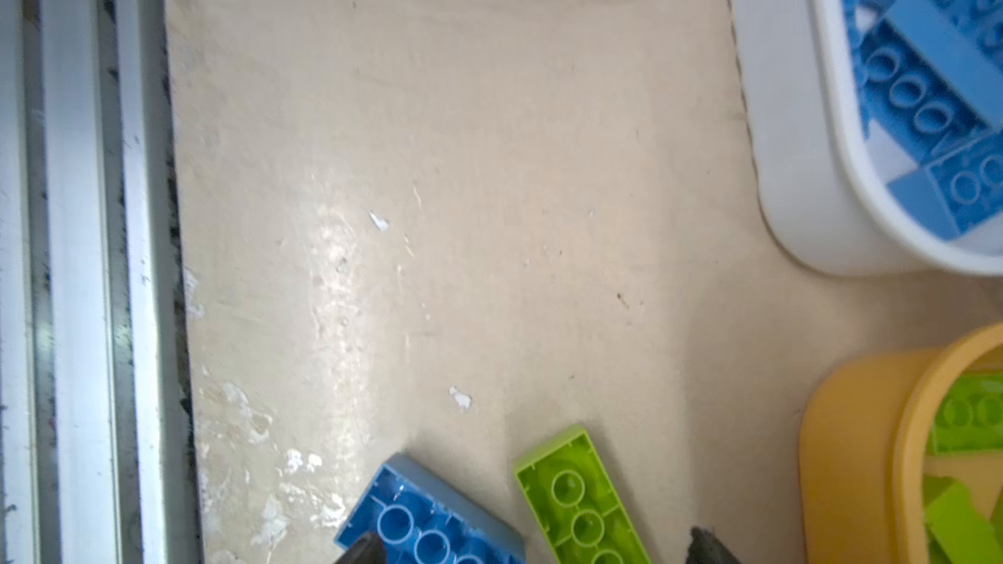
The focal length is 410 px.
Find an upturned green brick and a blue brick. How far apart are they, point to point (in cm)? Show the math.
Upturned green brick: pixel (587, 528), depth ~ 15.8 cm
Blue brick: pixel (430, 551), depth ~ 15.3 cm
Offset in the image plane ~ 6.0 cm
Depth offset = 15.8 - 15.3 = 0.5 cm
Straight-line distance = sqrt(offset in the image plane**2 + depth offset**2) = sqrt(6.0**2 + 0.5**2) = 6.0 cm
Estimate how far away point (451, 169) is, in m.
0.183
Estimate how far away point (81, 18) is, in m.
0.176
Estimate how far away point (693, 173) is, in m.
0.190
